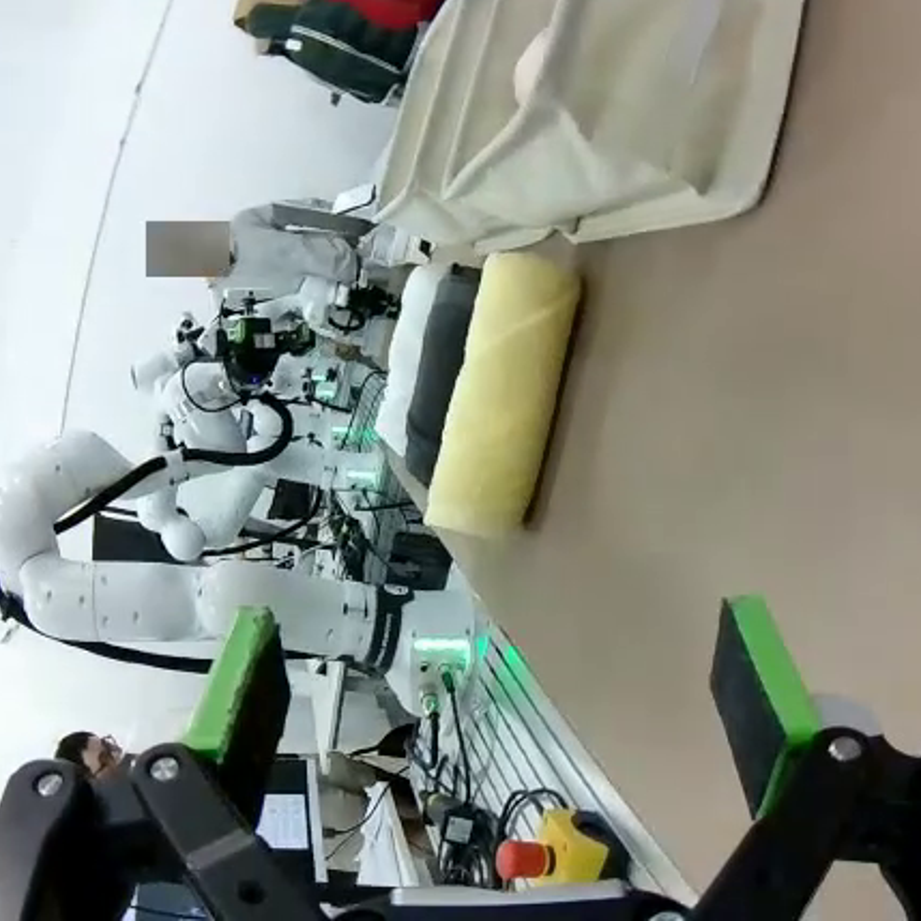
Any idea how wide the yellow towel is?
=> 2.9 inches
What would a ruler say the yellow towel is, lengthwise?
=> 8.2 inches
